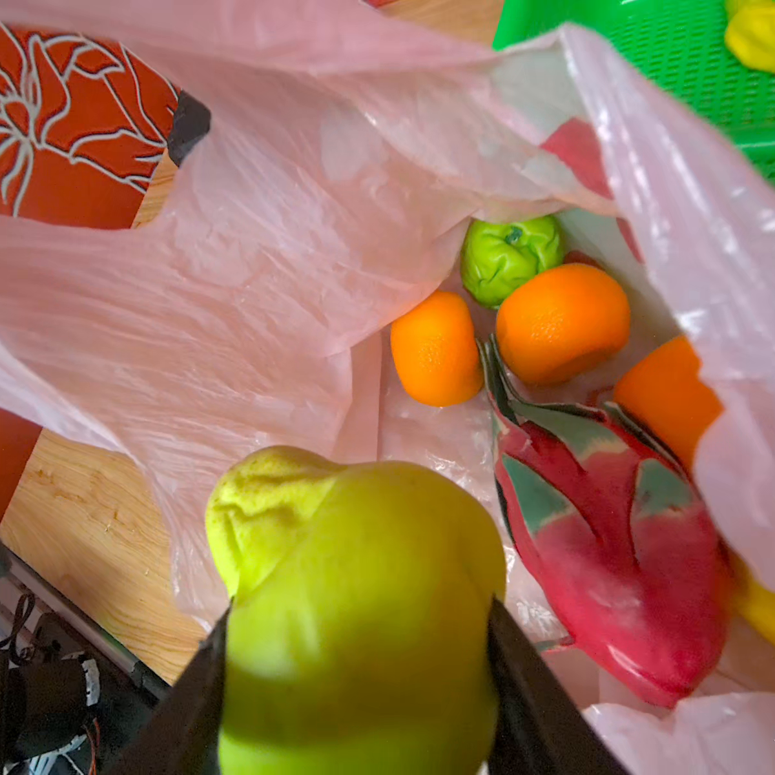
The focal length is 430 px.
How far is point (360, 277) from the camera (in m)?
0.239
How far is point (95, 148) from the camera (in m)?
0.634
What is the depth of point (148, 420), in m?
0.172
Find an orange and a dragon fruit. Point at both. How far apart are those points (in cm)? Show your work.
Orange: at (562, 324), depth ≈ 24.2 cm
Dragon fruit: at (618, 544), depth ≈ 17.9 cm
Gap in the image plane ≈ 9.2 cm
Depth gap = 24.2 − 17.9 = 6.3 cm
Straight-line distance = √(gap in the image plane² + depth gap²) = √(9.2² + 6.3²) = 11.2 cm
